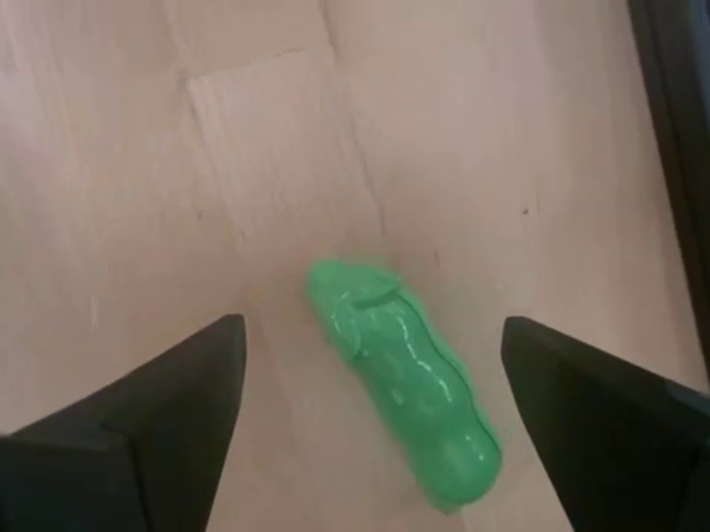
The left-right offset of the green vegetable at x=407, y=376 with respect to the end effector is 1.3 cm to the right.
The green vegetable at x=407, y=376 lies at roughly 13.0 cm from the camera.
